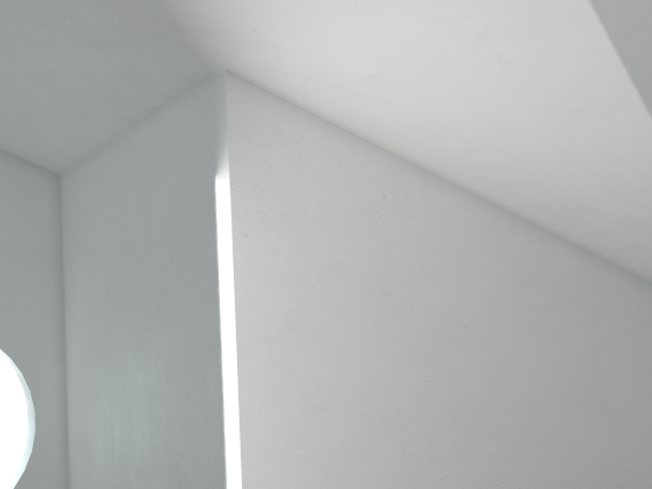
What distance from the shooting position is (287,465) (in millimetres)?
3982

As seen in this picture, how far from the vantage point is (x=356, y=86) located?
146 inches

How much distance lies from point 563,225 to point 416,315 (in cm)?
77

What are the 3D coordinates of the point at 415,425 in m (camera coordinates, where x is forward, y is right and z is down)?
(4.24, 0.37, 0.75)

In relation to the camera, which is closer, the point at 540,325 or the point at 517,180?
the point at 517,180

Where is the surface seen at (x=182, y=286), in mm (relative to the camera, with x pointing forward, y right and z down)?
(4510, -640, 190)

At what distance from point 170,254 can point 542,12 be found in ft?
7.83

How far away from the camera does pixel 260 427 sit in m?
3.94

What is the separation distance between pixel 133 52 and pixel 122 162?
1385mm

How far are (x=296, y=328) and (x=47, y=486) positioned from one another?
11.6 feet

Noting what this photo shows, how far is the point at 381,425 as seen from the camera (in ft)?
13.7

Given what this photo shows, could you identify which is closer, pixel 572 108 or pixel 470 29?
pixel 470 29

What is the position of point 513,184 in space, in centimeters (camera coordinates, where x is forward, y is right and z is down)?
(418, 76, -24)

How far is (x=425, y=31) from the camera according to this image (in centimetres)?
312

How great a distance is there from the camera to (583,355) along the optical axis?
15.2 feet

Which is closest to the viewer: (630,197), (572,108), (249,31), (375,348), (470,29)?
(470,29)

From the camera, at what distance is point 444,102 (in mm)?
3600

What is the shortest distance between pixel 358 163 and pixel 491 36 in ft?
4.15

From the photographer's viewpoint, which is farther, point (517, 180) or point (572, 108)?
point (517, 180)

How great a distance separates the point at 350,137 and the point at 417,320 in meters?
0.81

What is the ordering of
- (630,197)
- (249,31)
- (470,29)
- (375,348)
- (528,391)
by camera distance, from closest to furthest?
1. (470,29)
2. (249,31)
3. (630,197)
4. (375,348)
5. (528,391)

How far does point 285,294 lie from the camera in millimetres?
4027

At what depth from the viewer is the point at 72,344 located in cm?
668
